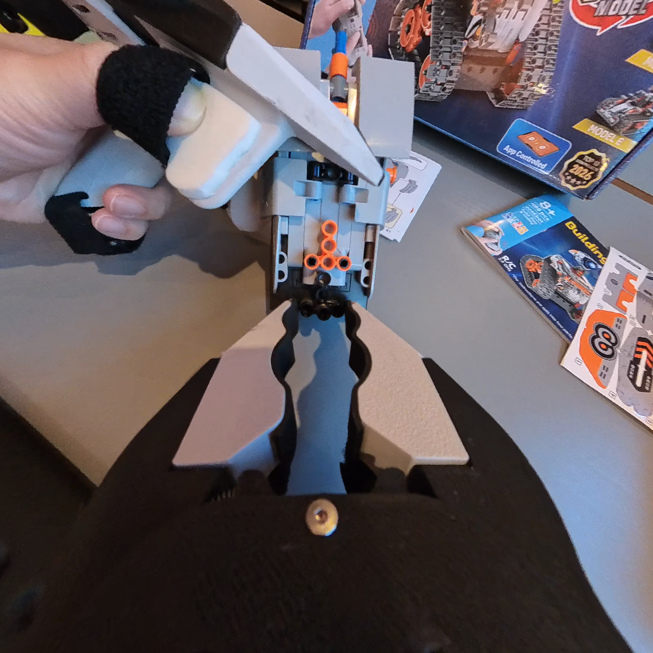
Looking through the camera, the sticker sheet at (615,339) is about 21.2 cm away.
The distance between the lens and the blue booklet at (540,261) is 23.7 cm.
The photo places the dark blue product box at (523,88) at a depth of 23.1 cm.
